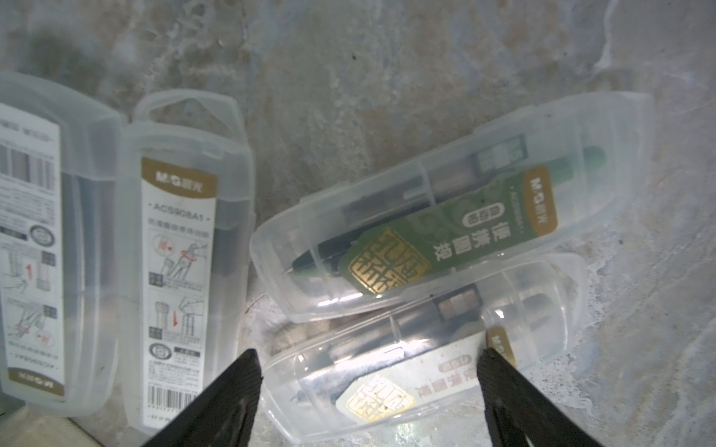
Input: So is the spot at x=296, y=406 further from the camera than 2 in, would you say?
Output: Yes.
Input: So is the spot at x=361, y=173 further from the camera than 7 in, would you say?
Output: No.
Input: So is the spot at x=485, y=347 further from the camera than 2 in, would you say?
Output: Yes.
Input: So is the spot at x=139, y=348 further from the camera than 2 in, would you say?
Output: Yes.
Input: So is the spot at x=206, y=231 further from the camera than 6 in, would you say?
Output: No.
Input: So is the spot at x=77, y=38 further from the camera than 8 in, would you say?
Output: No.
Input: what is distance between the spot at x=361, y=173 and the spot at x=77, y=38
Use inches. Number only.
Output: 4.3
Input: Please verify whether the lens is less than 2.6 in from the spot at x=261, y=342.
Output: No.
